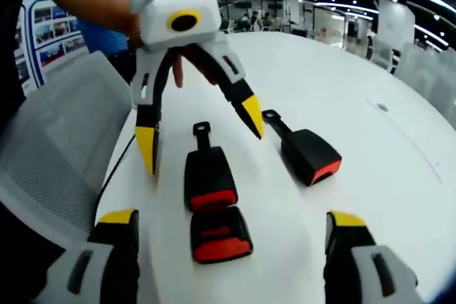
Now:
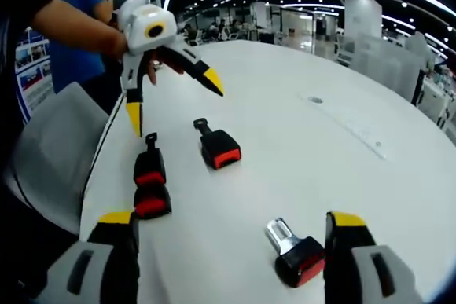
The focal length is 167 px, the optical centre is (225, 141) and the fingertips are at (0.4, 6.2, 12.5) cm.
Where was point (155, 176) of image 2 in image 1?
[226, 196]
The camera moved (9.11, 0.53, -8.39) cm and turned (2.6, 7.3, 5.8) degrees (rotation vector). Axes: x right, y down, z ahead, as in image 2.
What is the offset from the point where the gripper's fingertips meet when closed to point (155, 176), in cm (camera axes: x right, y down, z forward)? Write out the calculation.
Same point in image 1: (226, 196)
Lens distortion: too large to triangulate
Depth by eye: about 23.0 cm
Right of the camera: about -10.5 cm
Down from the camera: about 5.3 cm
From the fingertips = (right, down, depth) - fingertips = (-10.5, 5.3, 23.0) - (0.4, 6.2, 12.5) = (-10.9, -0.9, 10.5) cm
Between the fingers? no
